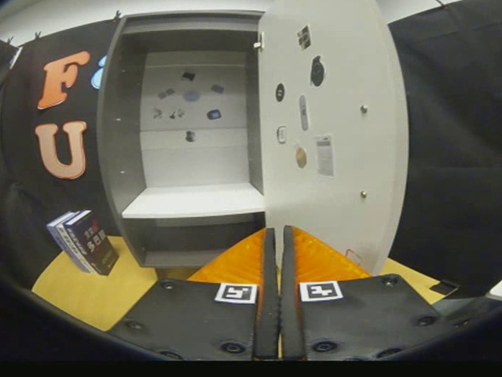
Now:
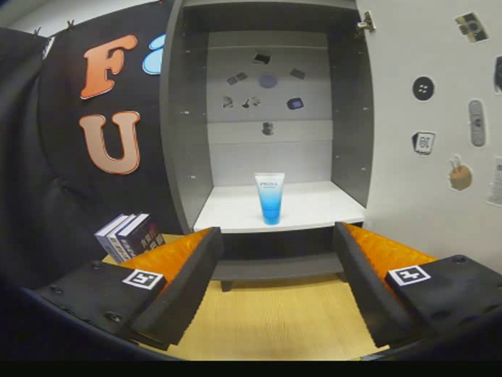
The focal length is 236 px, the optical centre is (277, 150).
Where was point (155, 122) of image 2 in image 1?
[94, 132]
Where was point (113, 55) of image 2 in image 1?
[68, 69]
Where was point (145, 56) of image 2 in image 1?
[95, 72]
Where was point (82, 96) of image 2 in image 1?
[39, 106]
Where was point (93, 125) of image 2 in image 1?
[47, 133]
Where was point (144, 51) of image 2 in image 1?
[94, 67]
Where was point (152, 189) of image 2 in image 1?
[92, 195]
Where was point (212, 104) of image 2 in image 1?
[145, 116]
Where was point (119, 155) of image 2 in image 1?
[68, 161]
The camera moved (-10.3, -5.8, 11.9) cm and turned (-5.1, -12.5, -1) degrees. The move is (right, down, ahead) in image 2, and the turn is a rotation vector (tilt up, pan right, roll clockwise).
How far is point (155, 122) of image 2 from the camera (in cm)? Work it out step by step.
In image 1: (94, 132)
Lens distortion: too large to triangulate
Depth by eye ≈ 81.9 cm
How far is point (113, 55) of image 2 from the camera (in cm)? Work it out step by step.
In image 1: (68, 69)
Lens distortion: too large to triangulate
Depth by eye ≈ 76.2 cm
